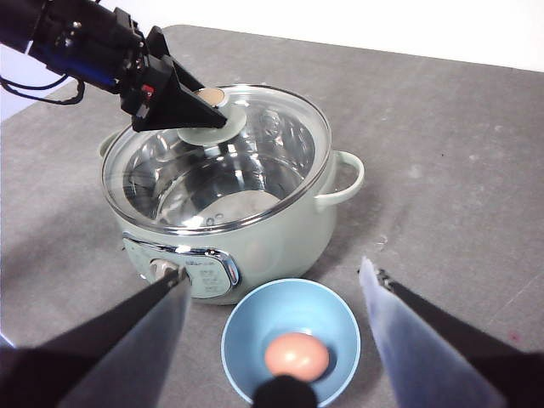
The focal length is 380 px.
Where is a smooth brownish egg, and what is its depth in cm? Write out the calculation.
Pixel: (297, 355)
Endpoints: (266, 349), (329, 362)
Size in pixels = sqrt((329 - 266)**2 + (362 - 349)**2) = 64 px
True size ~ 5.8 cm
Distance from the camera = focal length * true size / size in pixels = 380 * 5.8 / 64 = 34.4 cm
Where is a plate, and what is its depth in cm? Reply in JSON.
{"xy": [243, 341], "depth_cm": 35.9}
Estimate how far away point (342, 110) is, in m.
0.66
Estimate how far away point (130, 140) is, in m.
0.44
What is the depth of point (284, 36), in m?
0.90
